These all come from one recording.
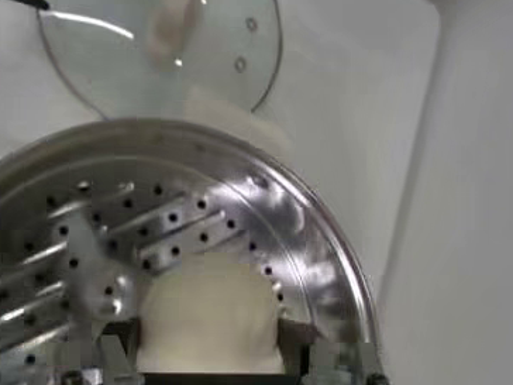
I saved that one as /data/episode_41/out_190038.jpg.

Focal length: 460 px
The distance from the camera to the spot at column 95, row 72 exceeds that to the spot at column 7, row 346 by 20 centimeters.
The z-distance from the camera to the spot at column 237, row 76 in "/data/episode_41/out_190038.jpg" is 54 centimeters.
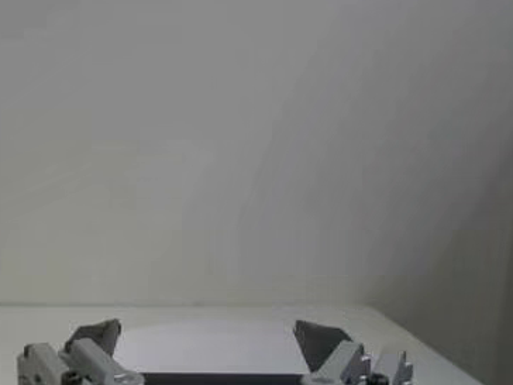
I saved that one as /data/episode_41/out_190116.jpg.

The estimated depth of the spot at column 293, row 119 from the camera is 69 centimeters.
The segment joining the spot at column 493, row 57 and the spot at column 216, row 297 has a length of 54 centimeters.
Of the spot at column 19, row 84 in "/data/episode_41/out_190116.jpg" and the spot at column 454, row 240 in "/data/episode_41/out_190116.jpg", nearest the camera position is the spot at column 19, row 84 in "/data/episode_41/out_190116.jpg".
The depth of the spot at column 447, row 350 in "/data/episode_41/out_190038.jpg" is 49 centimeters.
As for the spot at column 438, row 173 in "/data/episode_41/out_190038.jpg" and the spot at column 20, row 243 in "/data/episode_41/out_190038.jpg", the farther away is the spot at column 438, row 173 in "/data/episode_41/out_190038.jpg".
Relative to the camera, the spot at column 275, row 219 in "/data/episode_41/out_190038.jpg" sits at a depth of 33 centimeters.
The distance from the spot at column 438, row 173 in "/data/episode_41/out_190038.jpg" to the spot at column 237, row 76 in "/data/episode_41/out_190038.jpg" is 28 centimeters.
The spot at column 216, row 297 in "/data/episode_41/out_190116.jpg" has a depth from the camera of 68 centimeters.
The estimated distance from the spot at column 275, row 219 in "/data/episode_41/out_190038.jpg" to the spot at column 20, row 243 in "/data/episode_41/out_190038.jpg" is 18 centimeters.
